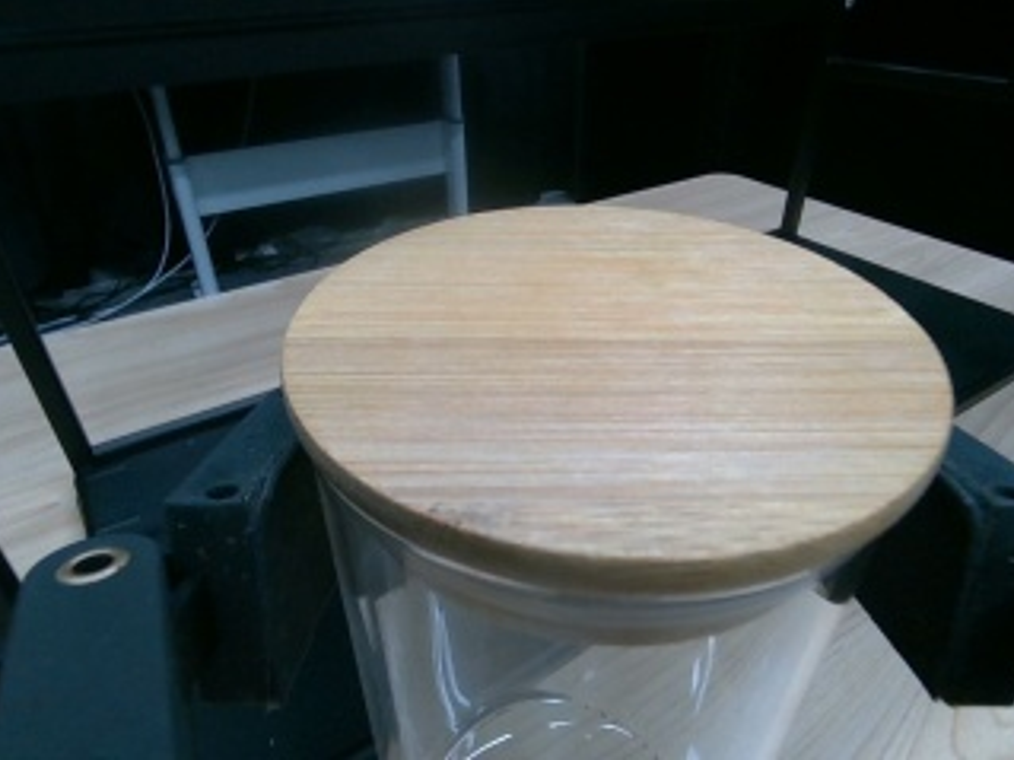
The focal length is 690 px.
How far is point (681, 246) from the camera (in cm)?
10.2
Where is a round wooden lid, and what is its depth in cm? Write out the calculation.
Location: (618, 402)
Endpoints: (287, 400), (948, 400)
Apparent span = 948 − 287 = 661 px
Real span ≈ 6.8 cm
Distance = focal length × real span ÷ apparent span = 690 × 6.8 ÷ 661 = 7.1 cm
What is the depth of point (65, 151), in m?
1.766
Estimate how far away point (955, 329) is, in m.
0.405
